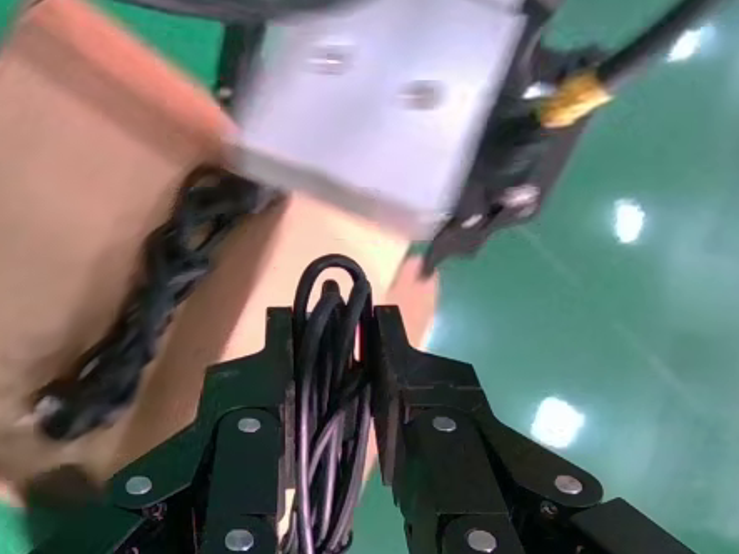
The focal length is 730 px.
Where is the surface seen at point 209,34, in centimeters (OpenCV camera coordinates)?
(-10.3, -15.4, 46.6)

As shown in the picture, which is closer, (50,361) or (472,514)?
(472,514)

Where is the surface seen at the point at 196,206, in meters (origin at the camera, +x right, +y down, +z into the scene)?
(-0.110, -0.044, 0.453)

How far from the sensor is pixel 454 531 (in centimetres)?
8.9

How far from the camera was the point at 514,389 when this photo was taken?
74.0 cm

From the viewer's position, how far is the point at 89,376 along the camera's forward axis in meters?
0.410

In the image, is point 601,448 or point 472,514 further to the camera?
point 601,448

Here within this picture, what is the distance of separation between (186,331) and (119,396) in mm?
59

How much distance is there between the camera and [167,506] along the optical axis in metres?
0.094

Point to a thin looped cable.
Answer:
(326,419)

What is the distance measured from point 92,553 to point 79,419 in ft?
1.156

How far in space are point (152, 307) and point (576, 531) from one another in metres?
0.377

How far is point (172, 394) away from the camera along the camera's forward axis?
43.5cm

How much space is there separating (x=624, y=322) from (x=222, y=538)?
863mm

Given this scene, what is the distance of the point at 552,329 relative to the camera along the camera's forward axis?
781 millimetres

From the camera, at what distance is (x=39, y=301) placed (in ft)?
1.298

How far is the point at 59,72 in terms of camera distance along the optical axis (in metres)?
0.395

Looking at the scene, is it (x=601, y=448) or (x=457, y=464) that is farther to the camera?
(x=601, y=448)
